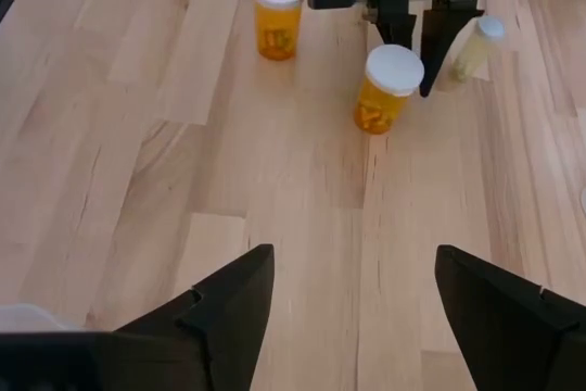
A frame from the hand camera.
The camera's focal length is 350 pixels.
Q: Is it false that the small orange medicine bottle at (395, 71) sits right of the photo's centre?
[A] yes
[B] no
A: B
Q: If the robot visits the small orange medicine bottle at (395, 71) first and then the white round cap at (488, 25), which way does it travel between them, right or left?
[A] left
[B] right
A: B
